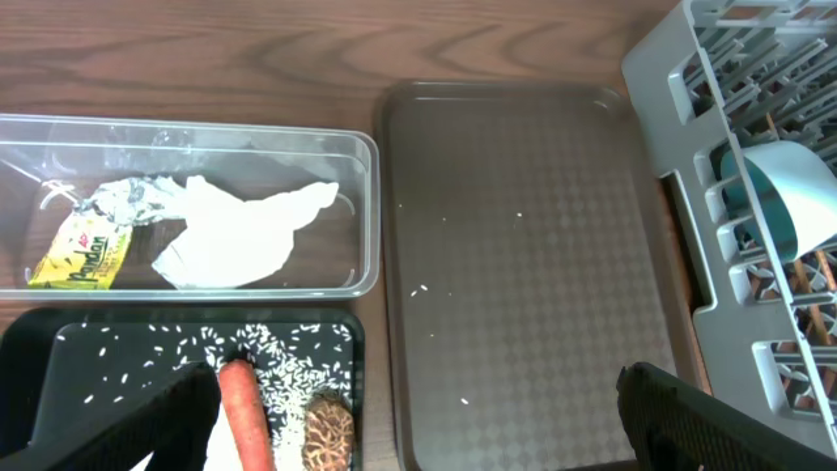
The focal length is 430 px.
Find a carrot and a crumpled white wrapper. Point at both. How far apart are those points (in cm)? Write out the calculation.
Carrot: pixel (241, 412), depth ≈ 33.3 cm
Crumpled white wrapper: pixel (236, 229), depth ≈ 37.9 cm
Difference across the image ≈ 14.7 cm
Depth difference = 37.9 - 33.3 = 4.6 cm
Total distance = √(difference across the image² + depth difference²) = √(14.7² + 4.6²) = 15.4 cm
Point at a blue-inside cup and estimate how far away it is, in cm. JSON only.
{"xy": [784, 196], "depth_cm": 35.6}
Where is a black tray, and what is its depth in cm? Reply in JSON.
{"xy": [332, 338], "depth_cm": 38.5}
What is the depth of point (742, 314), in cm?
39.1
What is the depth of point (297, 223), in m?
0.396
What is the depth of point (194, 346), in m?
0.366
